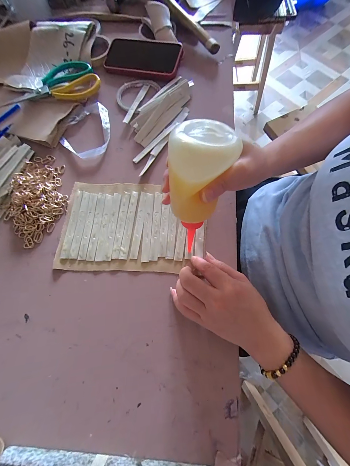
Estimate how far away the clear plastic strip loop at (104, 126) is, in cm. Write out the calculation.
Edge pixels: (107, 109), (71, 153)
Real span ≈ 10.9 cm
Apparent span = √((107 - 71)² + (153 - 109)²) = 57 px
Focal length ≈ 190 px
Depth = focal length × real span / apparent span = 190 × 10.9 / 57 = 36.3 cm
